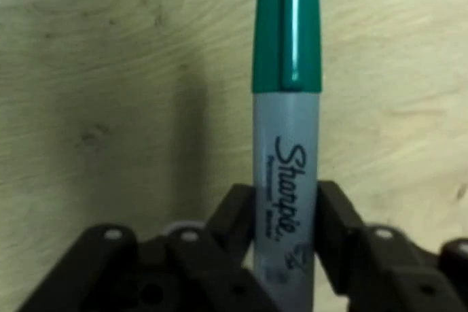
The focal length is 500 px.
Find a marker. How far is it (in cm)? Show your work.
Position in the image: (285, 87)
Opposite edges: (253, 126), (318, 126)
Apparent span = 318 - 253 = 65 px
True span ≈ 1.9 cm
Depth = focal length × true span / apparent span = 500 × 1.9 / 65 = 14.6 cm
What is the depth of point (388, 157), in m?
0.373
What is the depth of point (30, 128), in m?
0.287
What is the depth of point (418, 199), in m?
0.397
